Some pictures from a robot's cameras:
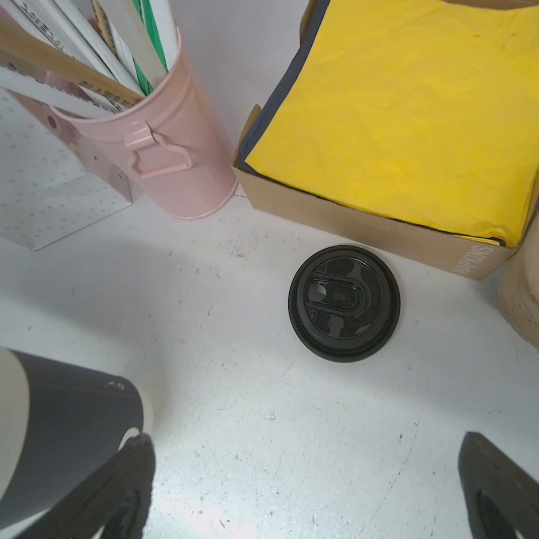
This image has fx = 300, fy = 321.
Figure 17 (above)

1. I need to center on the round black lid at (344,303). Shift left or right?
Right.
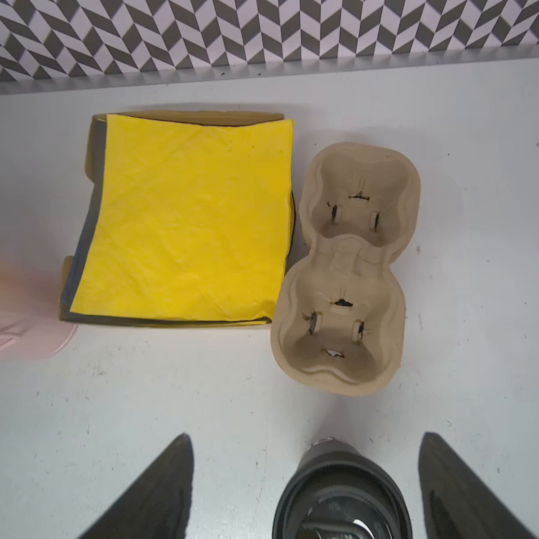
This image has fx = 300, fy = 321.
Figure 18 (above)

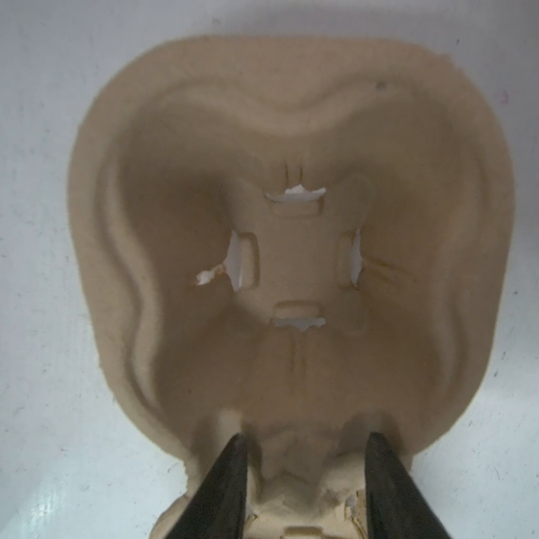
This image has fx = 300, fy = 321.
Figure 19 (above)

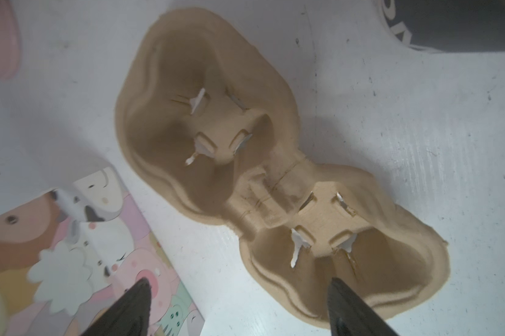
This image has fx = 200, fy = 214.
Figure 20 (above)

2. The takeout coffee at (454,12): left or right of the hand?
Right.
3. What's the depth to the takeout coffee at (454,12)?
65 millimeters.
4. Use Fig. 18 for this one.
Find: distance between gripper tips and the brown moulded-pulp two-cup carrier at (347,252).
191 millimeters.
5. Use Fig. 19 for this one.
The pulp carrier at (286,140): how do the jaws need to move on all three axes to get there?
Left by 1 millimeter, then up by 83 millimeters, then forward by 14 millimeters.
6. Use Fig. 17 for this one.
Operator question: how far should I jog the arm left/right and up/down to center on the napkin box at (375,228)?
Right by 63 millimeters, then up by 18 millimeters.
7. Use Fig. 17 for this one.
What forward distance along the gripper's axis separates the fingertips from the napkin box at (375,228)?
157 millimeters.
